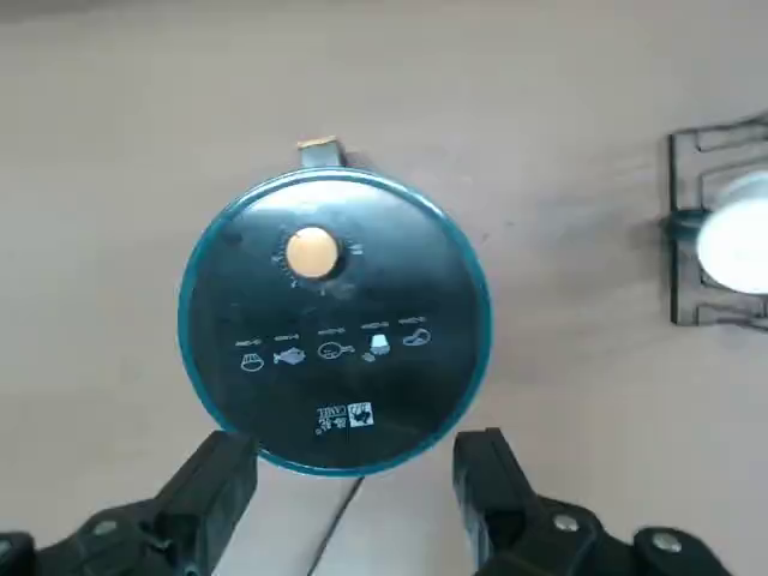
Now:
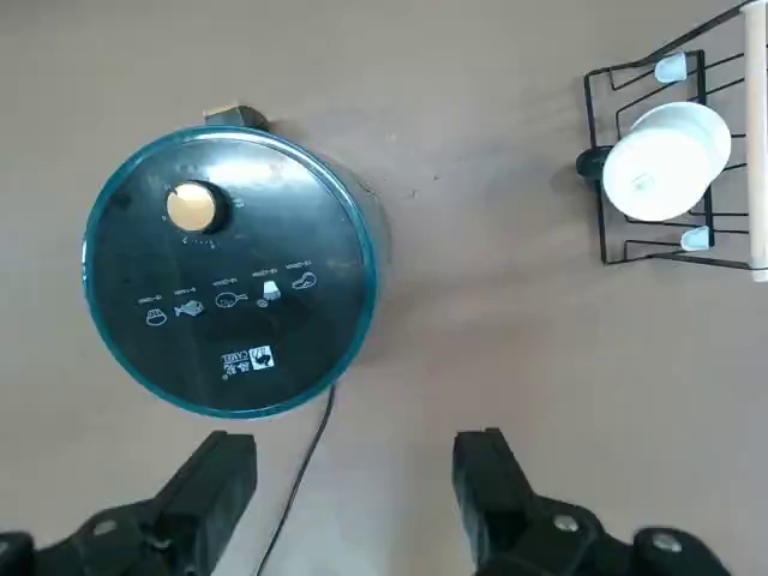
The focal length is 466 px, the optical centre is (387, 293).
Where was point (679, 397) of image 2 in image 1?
[742, 470]
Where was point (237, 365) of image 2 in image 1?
[333, 420]
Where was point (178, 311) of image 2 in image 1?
[277, 358]
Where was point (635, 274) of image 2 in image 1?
[705, 338]
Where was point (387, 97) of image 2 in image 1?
[466, 140]
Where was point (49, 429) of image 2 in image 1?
[79, 450]
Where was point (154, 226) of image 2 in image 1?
[262, 266]
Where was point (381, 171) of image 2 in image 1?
[453, 213]
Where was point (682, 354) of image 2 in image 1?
[748, 425]
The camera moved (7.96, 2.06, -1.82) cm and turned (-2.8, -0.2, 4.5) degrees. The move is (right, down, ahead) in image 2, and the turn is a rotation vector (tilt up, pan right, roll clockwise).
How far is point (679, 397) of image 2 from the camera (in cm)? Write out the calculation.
Same point in image 1: (742, 470)
Lens distortion: small
Without the rotation = (742, 470) rotated by (2.8, 0.2, -4.5) degrees = (751, 417)
Parallax in x = 751 - 679 = 72 px
Pixels from centre = 751 - 387 = 364 px
Depth = (focal length × move right - pixels from centre × move ahead) / parallax = (466 × 7.96 - 364 × (-1.82)) / 72 = (3709.36 - (-662.48)) / 72 = 4371.84 / 72 = 60.7 cm
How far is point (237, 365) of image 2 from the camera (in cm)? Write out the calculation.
Same point in image 1: (333, 420)
Lens distortion: small
Without the rotation = (333, 420) rotated by (2.8, 0.2, -4.5) degrees = (344, 400)
Parallax in x = 344 - 237 = 107 px
Pixels from centre = 344 - 387 = -43 px
Depth = (focal length × move right - pixels from centre × move ahead) / parallax = (466 × 7.96 - (-43) × (-1.82)) / 107 = (3709.36 - 78.26) / 107 = 3631.1 / 107 = 33.9 cm
